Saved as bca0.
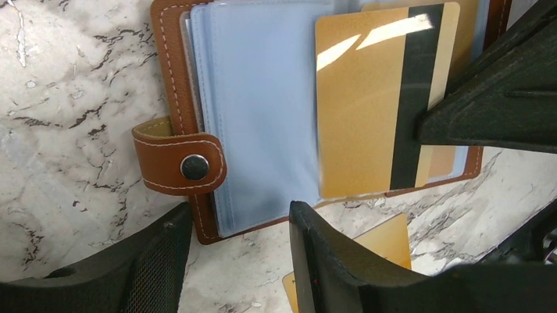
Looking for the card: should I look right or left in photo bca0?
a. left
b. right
b. right
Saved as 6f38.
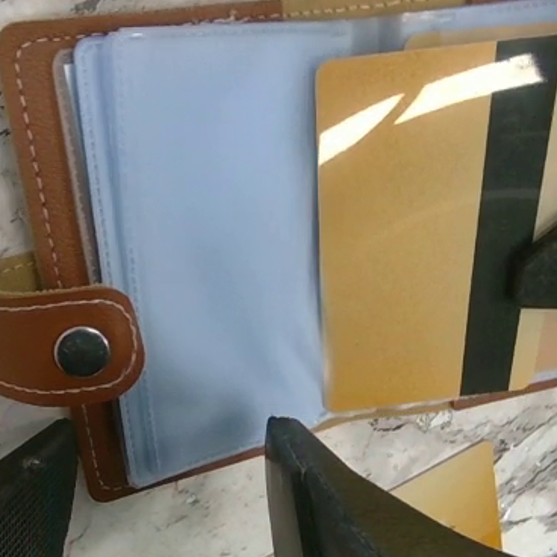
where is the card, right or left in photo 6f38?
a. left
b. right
b. right
